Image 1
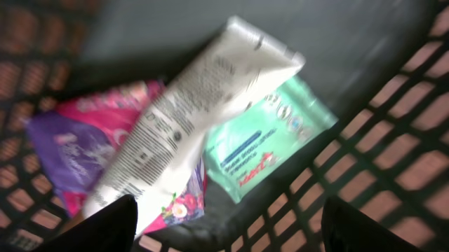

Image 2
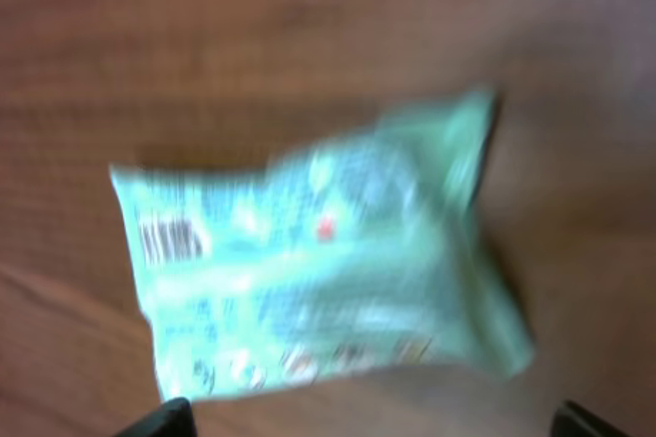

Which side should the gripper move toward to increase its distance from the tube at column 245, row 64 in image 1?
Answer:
left
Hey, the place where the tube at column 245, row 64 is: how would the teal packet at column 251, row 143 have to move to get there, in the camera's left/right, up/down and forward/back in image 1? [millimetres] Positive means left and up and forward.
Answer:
(8, 63, -37)
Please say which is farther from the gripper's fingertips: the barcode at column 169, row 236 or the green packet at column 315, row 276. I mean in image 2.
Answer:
barcode
